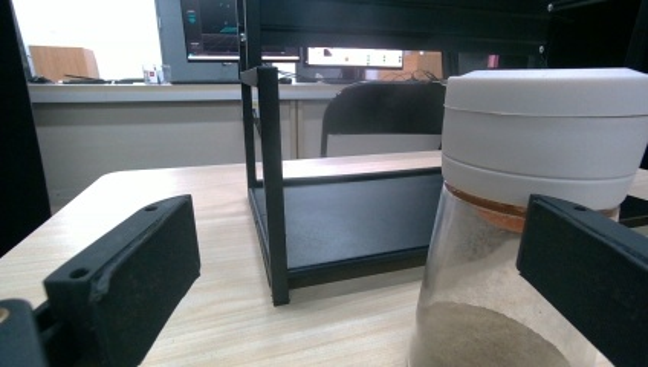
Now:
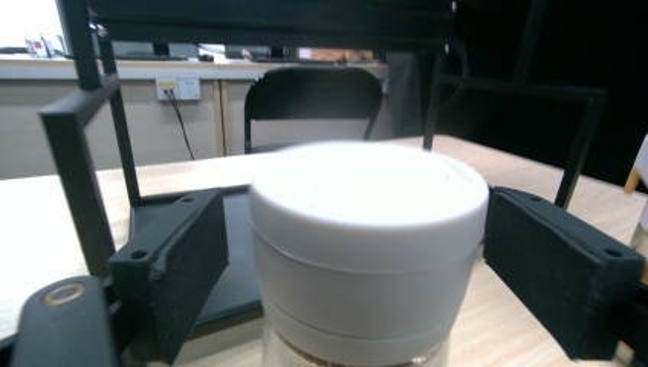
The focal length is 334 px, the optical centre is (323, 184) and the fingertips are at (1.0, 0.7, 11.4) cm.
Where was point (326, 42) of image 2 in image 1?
[419, 44]
